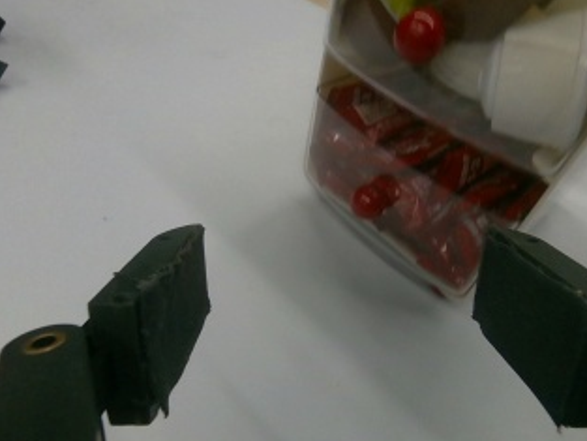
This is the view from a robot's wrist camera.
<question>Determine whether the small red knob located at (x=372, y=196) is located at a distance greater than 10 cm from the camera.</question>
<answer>Yes.</answer>
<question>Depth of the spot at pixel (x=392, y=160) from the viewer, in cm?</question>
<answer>Somewhere near 19.3 cm.</answer>
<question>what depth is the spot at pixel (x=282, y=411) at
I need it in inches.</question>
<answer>7.2 in, roughly.</answer>
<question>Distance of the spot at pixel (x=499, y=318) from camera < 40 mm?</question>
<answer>No.</answer>
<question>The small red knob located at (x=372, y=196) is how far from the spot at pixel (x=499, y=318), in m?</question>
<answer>They're about 0.115 m apart.</answer>
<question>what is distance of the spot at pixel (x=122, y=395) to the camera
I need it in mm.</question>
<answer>The depth is 68 mm.</answer>
